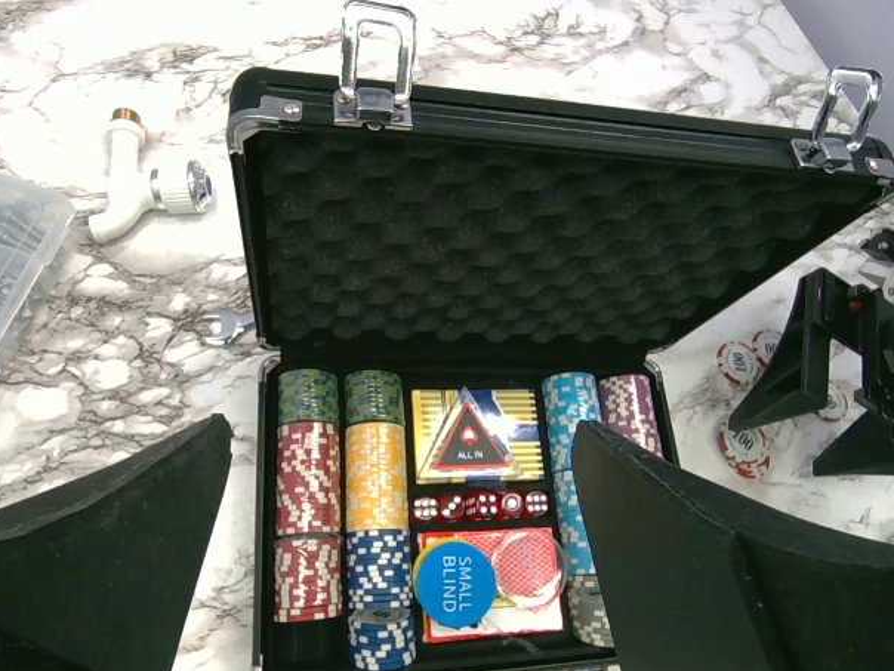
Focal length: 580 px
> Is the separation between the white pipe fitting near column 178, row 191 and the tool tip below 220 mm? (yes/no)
no
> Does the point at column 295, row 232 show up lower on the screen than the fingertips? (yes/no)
no
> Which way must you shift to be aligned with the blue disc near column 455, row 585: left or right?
right
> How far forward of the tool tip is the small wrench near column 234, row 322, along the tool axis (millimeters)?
214 mm
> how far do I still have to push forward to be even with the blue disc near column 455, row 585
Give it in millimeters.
42 mm
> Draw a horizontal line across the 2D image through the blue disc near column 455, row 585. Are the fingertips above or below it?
above
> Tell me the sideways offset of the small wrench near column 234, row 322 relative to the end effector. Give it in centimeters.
left: 13.3 cm
